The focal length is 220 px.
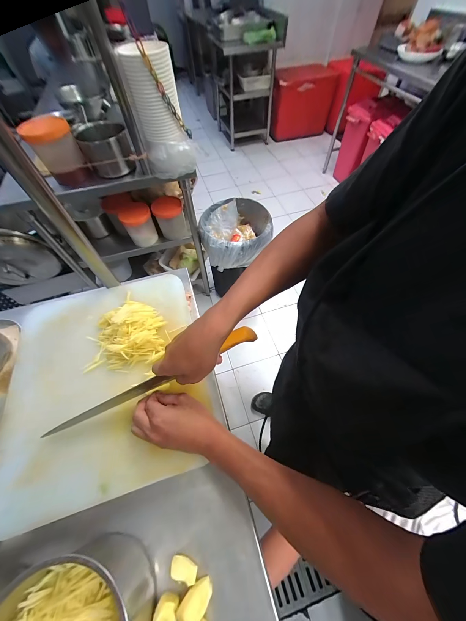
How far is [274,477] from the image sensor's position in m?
0.266

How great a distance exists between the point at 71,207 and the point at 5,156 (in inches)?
36.19

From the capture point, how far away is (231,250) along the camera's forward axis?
1056 millimetres

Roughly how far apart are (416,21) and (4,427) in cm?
302.4

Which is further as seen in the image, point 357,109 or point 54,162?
point 357,109

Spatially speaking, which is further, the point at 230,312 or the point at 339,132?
the point at 339,132

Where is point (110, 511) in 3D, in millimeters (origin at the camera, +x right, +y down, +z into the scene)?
(-178, 293, 319)

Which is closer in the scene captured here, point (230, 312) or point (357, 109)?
point (230, 312)

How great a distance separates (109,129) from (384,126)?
5.839 ft

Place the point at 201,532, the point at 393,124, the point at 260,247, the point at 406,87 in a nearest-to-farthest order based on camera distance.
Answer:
the point at 201,532 → the point at 260,247 → the point at 393,124 → the point at 406,87

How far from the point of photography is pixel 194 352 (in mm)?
289

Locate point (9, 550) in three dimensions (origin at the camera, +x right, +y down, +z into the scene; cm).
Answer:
(-31.9, 34.3, 31.3)

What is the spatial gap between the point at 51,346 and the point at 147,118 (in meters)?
0.737

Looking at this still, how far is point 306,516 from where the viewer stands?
0.232 metres

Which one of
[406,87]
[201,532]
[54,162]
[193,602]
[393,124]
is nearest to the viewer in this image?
[193,602]

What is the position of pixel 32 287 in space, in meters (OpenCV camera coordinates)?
(-1.001, -0.116, 1.091)

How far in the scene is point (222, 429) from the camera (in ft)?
1.032

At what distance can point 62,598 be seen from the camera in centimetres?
23.8

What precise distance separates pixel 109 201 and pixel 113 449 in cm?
107.5

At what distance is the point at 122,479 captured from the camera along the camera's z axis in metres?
0.332

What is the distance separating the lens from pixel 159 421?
0.301 metres

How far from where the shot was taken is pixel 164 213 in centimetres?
98.4

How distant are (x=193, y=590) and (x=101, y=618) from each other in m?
0.100
